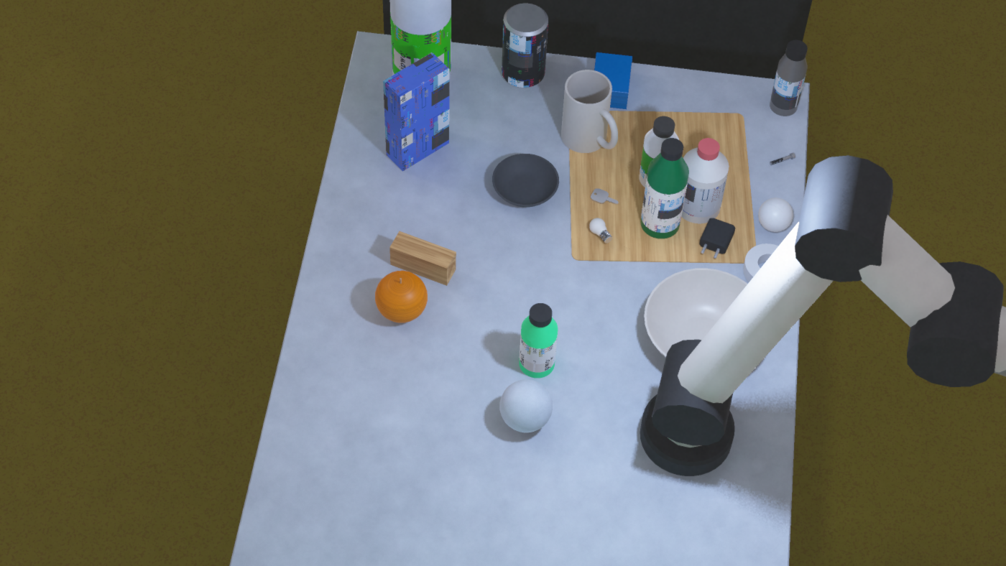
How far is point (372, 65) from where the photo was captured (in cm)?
275.5

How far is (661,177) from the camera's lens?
2.476m

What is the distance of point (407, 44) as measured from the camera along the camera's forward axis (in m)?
2.609

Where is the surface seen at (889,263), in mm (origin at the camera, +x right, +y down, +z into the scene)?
(410, -21, 1919)

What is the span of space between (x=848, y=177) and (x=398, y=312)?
73.9 cm

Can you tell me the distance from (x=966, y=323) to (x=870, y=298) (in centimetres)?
143.8

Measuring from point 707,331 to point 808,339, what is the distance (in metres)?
0.828

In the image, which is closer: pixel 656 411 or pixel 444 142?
pixel 656 411

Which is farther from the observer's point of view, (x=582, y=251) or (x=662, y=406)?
(x=582, y=251)

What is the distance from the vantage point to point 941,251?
133.49 inches

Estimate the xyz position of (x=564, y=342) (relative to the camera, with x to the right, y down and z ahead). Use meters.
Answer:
(0.084, 0.082, 2.476)

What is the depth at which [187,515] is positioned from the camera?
3035mm

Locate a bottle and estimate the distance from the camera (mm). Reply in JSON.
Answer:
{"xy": [789, 79], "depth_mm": 2651}

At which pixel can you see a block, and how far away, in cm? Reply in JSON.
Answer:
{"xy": [616, 76], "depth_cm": 270.5}

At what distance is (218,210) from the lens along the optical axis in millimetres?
3401

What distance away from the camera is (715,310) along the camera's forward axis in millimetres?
2504

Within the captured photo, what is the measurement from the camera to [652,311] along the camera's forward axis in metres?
2.464

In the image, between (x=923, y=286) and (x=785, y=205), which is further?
(x=785, y=205)

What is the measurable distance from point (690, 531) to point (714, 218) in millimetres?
487
